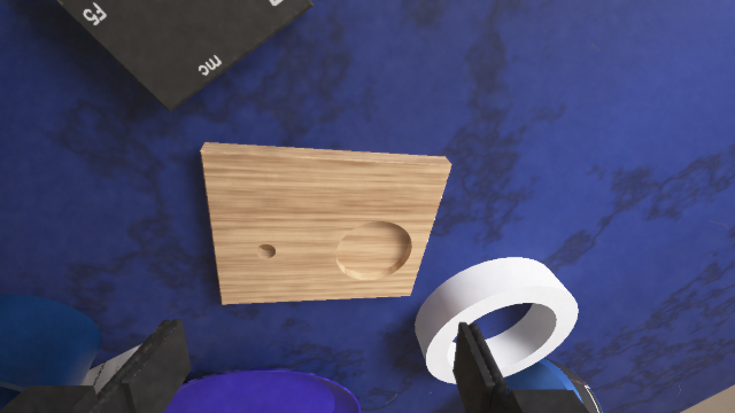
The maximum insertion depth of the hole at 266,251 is 0.6 cm.
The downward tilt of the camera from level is 54°.
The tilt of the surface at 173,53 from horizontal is 0°.
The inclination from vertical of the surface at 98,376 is 0°.
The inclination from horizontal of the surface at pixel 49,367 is 89°.
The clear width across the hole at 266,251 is 0.9 cm.
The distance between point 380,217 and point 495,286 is 8.5 cm.
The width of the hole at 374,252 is 4.1 cm.
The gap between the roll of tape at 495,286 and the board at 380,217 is 2.1 cm.
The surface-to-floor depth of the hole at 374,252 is 0.5 cm.
